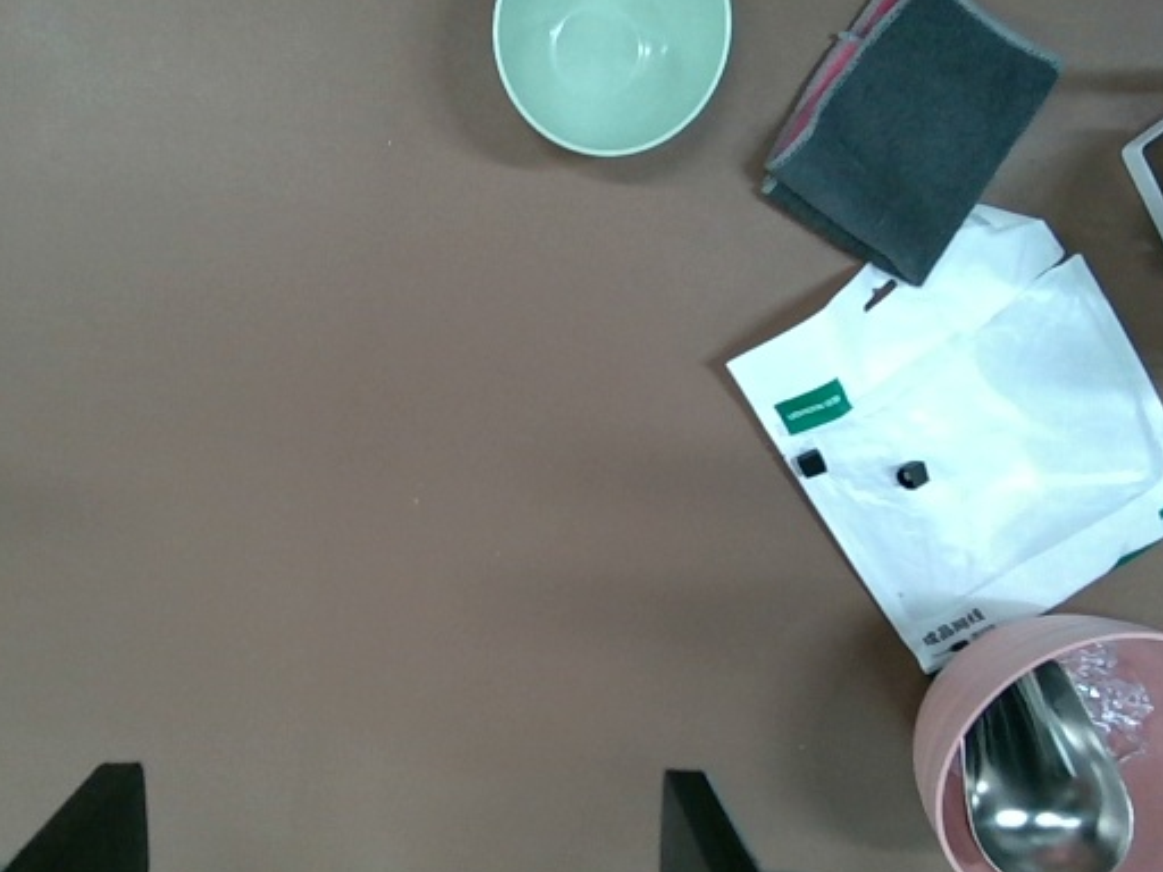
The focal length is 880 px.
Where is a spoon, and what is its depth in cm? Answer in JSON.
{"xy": [1050, 814], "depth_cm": 54.1}
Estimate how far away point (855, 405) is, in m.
0.536
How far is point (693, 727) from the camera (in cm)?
60.2
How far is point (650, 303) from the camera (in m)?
0.525
